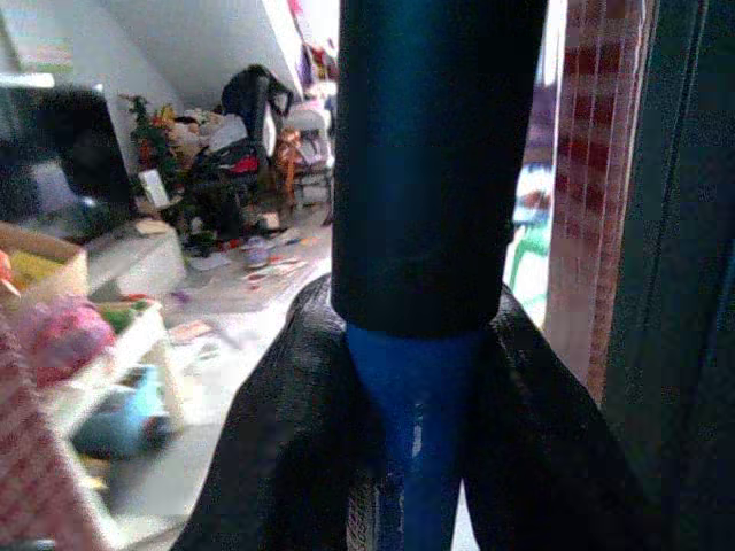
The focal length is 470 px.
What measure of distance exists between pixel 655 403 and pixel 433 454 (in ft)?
1.658

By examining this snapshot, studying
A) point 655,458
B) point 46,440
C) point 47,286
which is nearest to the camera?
point 655,458

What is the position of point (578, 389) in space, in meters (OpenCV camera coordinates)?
(0.028, 0.016, 0.064)

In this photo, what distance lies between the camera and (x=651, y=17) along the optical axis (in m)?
0.351

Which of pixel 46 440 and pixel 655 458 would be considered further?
pixel 46 440

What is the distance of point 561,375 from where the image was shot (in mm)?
64

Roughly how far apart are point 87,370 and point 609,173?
2.970 feet

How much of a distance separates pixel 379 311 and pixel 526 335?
0.023 m

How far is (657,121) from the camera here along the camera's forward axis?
1.242ft

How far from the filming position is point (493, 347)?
6.7 cm

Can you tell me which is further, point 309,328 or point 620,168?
point 620,168

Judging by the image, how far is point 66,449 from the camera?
771 millimetres

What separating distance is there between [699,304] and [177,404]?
1.095 metres

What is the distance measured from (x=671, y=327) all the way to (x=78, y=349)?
3.096 ft

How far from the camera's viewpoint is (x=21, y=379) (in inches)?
26.90

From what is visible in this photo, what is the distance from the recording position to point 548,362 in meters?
0.066

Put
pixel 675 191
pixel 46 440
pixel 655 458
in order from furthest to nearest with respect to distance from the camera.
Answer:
pixel 46 440
pixel 655 458
pixel 675 191

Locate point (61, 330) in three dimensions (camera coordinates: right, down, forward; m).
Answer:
(-0.579, 0.108, 0.871)

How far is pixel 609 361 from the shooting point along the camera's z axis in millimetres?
469

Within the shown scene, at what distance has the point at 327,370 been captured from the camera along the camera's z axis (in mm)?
61

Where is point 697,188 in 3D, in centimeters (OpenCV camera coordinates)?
(27.4, -7.0, 39.2)

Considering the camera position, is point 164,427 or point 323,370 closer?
point 323,370

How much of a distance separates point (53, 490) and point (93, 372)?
0.219 m
